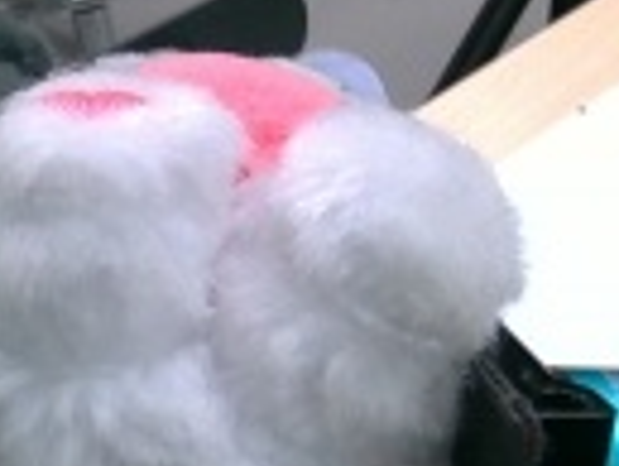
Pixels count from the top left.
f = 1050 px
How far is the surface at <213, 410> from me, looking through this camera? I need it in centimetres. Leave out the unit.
8.0
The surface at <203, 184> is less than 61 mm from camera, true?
no
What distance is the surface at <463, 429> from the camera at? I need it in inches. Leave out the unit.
3.4
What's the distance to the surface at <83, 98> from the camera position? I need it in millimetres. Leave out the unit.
84
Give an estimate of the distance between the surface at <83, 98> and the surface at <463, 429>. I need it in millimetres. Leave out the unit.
40
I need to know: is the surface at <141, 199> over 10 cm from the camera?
no
